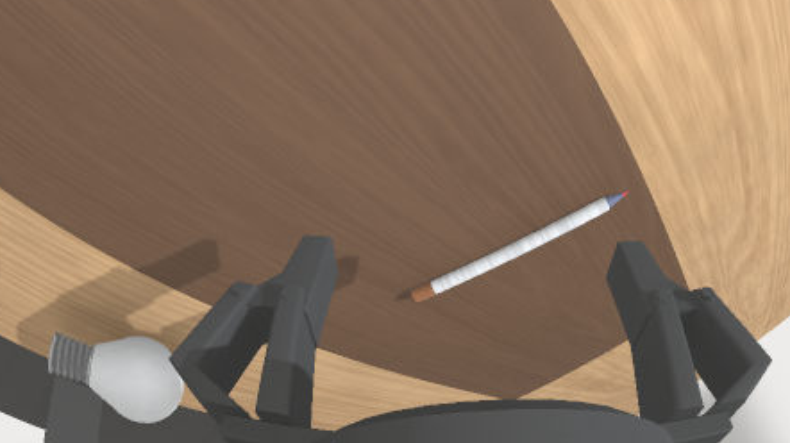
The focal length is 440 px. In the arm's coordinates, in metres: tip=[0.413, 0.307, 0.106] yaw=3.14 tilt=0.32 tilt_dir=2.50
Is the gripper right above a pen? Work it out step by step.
Pen: pixel (515, 249)
Going straight down, the gripper lands at: (441, 164)
Gap right in the picture ≈ 0.037 m
Gap up in the picture ≈ -0.058 m
Picture right, in the arm's axes = (cos(yaw), sin(yaw)) = (cos(3.14), sin(3.14)) = (-1.000, 0.002)
Picture up, in the arm's axes = (-sin(yaw), cos(yaw)) = (-0.002, -1.000)
Move = gap right × picture right + gap up × picture up = 0.037 × (-1.000, 0.002) + (-0.058) × (-0.002, -1.000) = (-0.037, 0.058) m
Goal = tip + move = (0.413, 0.307) + (-0.037, 0.058) = (0.376, 0.365) m
Length of the move = √((-0.037)² + 0.058²) = 0.069 m
Lined up (within 0.02 m)? 0.069 ≥ 0.02, so no
